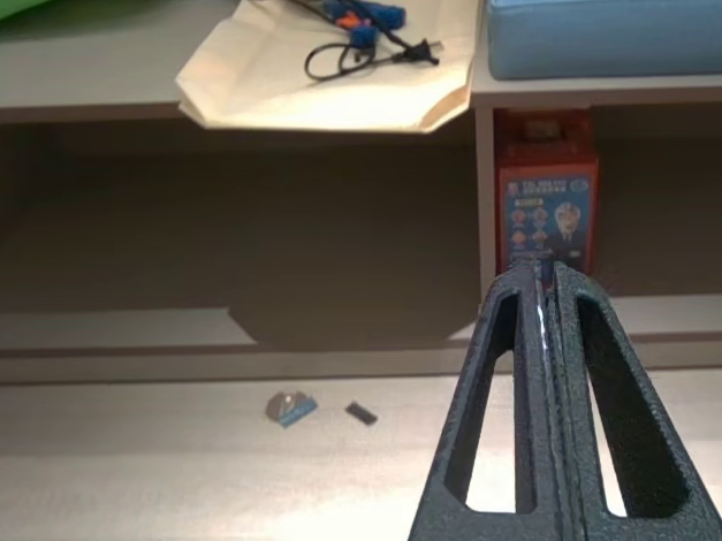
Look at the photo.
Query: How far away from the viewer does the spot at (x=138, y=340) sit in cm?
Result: About 108.3 cm
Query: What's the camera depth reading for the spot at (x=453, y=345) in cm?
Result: About 99.4 cm
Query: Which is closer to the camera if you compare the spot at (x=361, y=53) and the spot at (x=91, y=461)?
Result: The spot at (x=361, y=53)
